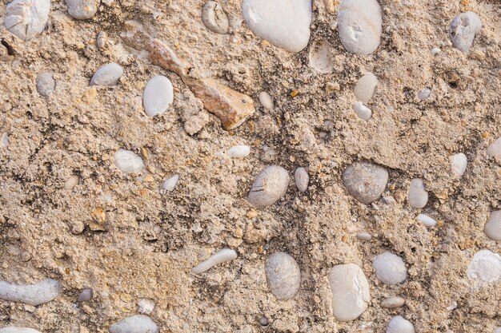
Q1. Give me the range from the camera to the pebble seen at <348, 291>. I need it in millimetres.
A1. About 480 mm.

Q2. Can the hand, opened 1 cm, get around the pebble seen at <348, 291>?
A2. Nope.

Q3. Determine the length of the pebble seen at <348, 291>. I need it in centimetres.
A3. My estimate is 3.4 cm.

